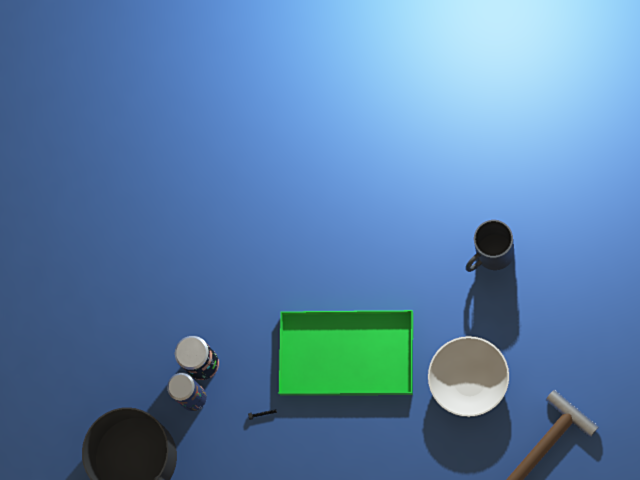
Give me the width of the can located at (186, 392), please. In m, please.
Answer:
0.05 meters
Is the bowl located at (468, 376) small enough across to fit a 0.11 meters opening? Return a boolean.
Answer:
false
Wider than 0.1 meters? I mean the tray located at (346, 353). Return a boolean.
Answer:
true
What is the real-world size of the tray located at (346, 353) at its longest (m)?
Answer:
0.26 meters
